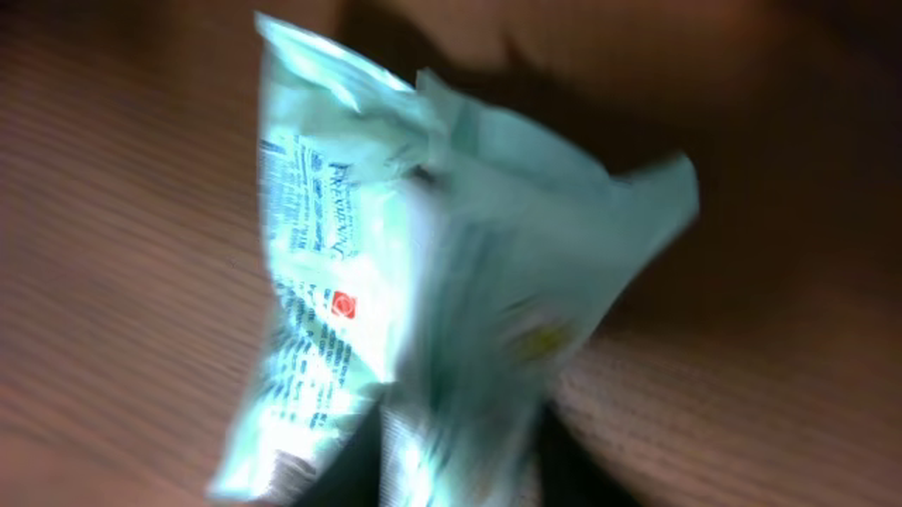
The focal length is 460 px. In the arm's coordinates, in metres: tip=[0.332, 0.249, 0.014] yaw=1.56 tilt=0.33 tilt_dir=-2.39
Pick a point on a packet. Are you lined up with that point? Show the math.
Packet: at (458, 238)
Spot straight below the gripper: (468, 367)
Error right in the image: about 0.004 m
Error up in the image: about 0.039 m
Image right, in the arm's axes = (cos(yaw), sin(yaw)) = (cos(1.56), sin(1.56)) = (0.011, 1.000)
Image up, in the arm's axes = (-sin(yaw), cos(yaw)) = (-1.000, 0.011)
Move = error right * image right + error up * image up = 0.004 * (0.011, 1.000) + 0.039 * (-1.000, 0.011) = (-0.039, 0.004) m
New position = tip + move = (0.332, 0.249) + (-0.039, 0.004) = (0.293, 0.253) m
Distance to move = sqrt((-0.039)^2 + 0.004^2) = 0.039 m
Lined up (within 0.02 m)? 0.039 >= 0.02, so no
